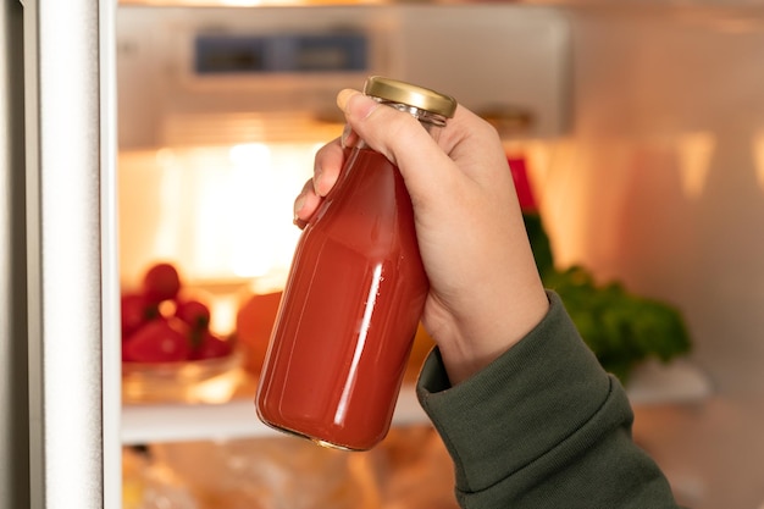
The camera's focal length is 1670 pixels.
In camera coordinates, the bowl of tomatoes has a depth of 48.5 in.
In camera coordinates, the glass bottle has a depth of 31.9 in.
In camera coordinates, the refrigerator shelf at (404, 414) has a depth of 45.8 in.
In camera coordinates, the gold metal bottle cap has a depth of 31.4 in.
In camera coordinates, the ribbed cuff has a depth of 34.3 in.
